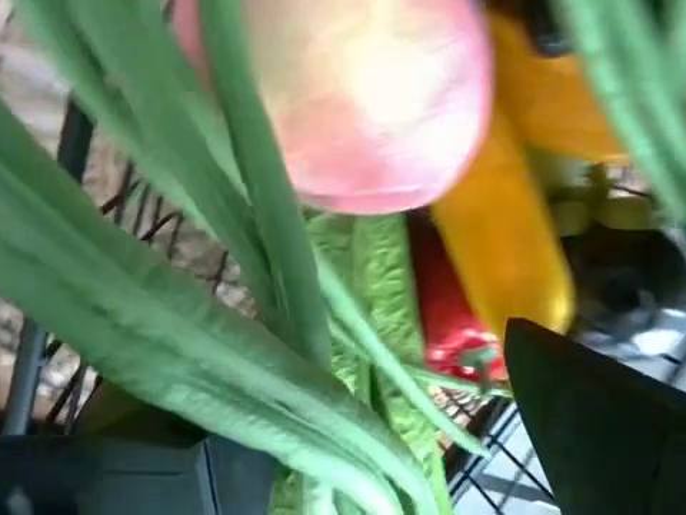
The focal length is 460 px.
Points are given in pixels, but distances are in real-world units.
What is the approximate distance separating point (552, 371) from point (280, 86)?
0.254 ft

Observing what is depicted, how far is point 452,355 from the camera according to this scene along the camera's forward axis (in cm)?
20.7

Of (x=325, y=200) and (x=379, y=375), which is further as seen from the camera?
(x=379, y=375)

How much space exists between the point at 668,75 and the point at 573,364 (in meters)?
0.09

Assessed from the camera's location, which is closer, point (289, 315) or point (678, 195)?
point (289, 315)

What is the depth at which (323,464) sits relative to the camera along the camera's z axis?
0.08m

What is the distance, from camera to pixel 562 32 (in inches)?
4.44

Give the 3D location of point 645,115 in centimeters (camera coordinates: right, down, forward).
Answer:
(8.2, -3.9, 12.1)

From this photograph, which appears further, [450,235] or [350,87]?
[450,235]

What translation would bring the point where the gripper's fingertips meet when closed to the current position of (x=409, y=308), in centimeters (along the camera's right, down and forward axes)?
(1.3, 0.3, 8.9)

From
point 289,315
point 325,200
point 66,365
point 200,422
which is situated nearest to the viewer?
point 200,422

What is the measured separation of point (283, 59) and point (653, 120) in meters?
0.10

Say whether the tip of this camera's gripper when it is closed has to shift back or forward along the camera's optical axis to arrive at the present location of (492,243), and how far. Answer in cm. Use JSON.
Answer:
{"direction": "forward", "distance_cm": 4.4}

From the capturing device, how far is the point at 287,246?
0.280 ft

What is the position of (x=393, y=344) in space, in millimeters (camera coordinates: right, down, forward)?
(22, 37, 195)

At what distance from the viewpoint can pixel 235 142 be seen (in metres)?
0.09

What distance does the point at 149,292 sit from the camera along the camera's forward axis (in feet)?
0.22

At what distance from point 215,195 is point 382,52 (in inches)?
1.79

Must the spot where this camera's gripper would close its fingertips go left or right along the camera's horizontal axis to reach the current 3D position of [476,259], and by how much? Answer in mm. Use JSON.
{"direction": "right", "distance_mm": 31}

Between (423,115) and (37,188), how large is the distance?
7.5 centimetres

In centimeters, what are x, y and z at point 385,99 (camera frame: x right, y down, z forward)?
(0.9, -3.4, 10.0)

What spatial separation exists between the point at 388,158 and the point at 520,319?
48 mm

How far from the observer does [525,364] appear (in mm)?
92

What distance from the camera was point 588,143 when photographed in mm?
154

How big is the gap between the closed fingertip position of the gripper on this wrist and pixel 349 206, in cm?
3.5

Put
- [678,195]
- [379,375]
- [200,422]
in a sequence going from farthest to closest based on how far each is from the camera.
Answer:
1. [379,375]
2. [678,195]
3. [200,422]

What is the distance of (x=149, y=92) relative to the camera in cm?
8.2
